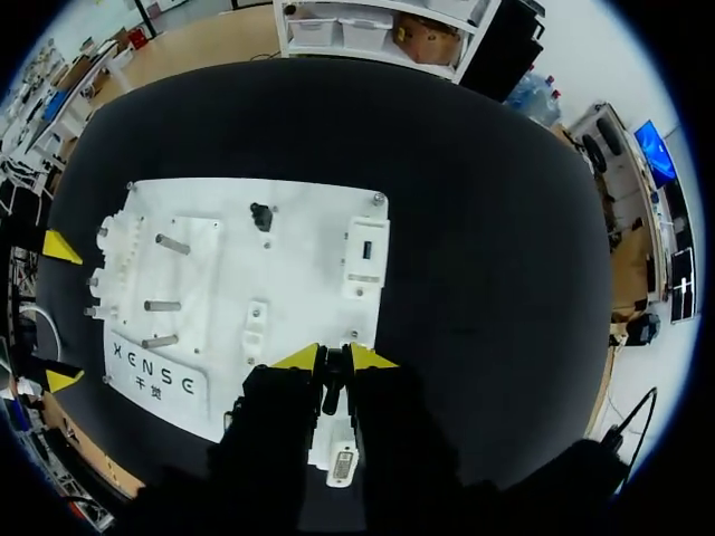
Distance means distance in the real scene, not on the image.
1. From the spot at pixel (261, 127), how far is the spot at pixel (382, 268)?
19.1 cm
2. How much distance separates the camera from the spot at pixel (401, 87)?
23.1 cm
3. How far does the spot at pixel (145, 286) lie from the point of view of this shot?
16.8 cm
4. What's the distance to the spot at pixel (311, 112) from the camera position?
21.6 cm
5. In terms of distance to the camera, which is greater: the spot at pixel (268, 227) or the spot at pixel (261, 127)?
The spot at pixel (261, 127)
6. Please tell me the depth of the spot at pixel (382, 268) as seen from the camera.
15.9 cm
